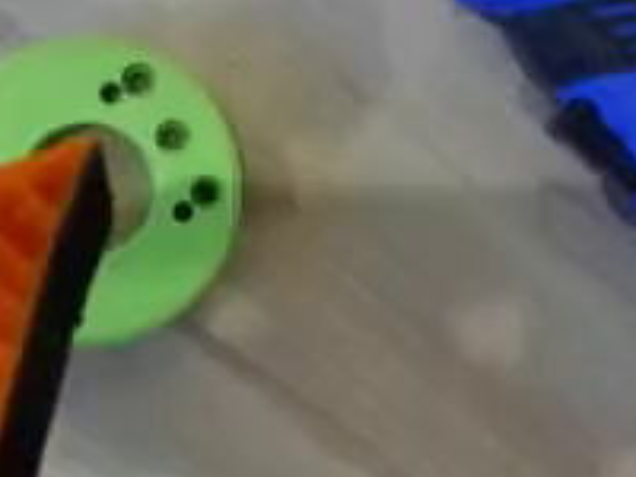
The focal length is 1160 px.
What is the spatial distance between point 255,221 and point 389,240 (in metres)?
0.042

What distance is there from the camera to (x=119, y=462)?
1.177 ft

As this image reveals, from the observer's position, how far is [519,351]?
37.4cm

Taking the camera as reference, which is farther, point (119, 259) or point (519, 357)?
point (519, 357)

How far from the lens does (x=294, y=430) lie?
365mm

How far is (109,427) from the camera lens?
35.8 centimetres

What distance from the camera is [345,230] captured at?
36.5 cm

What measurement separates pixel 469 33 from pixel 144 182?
0.373 ft

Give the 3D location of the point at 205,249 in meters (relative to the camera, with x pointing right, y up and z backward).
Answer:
(-0.032, -0.003, -0.340)

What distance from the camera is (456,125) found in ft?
1.211

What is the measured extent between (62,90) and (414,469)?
6.23 inches

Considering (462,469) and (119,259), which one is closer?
(119,259)

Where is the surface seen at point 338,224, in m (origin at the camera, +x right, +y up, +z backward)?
(0.007, 0.005, -0.365)

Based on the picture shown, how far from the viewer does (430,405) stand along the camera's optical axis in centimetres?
37.0

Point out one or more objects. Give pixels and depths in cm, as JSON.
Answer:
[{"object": "disc", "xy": [173, 243], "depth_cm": 33.8}]

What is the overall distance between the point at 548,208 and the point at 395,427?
85 mm

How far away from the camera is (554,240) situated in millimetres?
374

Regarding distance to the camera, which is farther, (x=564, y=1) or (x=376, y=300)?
(x=376, y=300)
